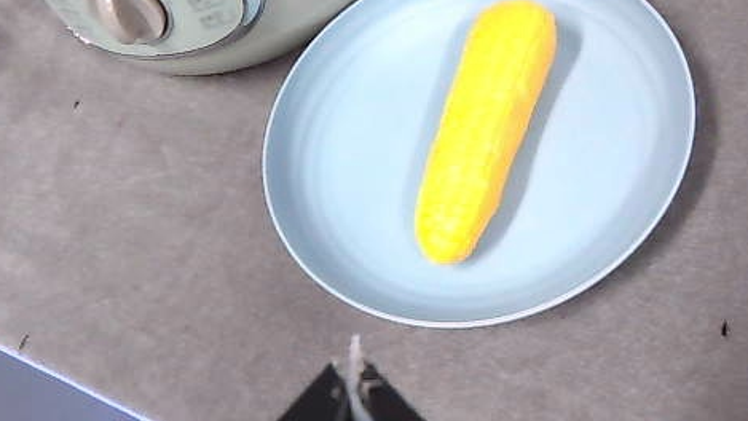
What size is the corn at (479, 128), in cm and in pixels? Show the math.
Actual span ≈ 13.0 cm
Edge pixels: (431, 259), (528, 1)
Span in the image = √((528 − 431)² + (259 − 1)²) = 276 px
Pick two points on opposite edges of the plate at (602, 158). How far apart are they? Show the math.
Actual span ≈ 19.8 cm
Edge pixels: (280, 233), (680, 46)
Span in the image = √((680 − 280)² + (233 − 46)²) = 442 px
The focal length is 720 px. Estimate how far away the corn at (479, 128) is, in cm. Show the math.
Depth = focal length × actual span ÷ span in the image = 720 × 13.0 ÷ 276 = 33.9 cm
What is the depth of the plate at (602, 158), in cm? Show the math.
Depth = focal length × actual span ÷ span in the image = 720 × 19.8 ÷ 442 = 32.3 cm
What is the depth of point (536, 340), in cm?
30.9
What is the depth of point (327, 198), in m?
0.365
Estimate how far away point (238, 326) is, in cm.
35.9
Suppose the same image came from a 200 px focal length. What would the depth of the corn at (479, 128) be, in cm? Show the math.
Depth = focal length × actual span ÷ span in the image = 200 × 13.0 ÷ 276 = 9.4 cm
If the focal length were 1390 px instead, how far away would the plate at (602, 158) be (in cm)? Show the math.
Depth = focal length × actual span ÷ span in the image = 1390 × 19.8 ÷ 442 = 62.3 cm
